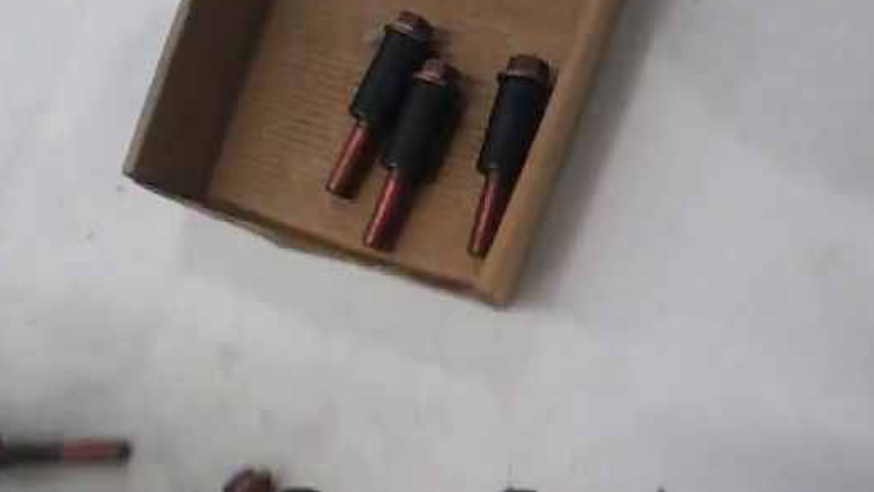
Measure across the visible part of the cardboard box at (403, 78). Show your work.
Physical span: about 15.8 cm
Opposite edges: (184, 3), (571, 137)
Span in pixels = sqrt((571 - 184)^2 + (137 - 3)^2) = 410 px
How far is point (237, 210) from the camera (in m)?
0.349
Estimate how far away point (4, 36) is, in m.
0.410
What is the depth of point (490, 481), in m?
0.296
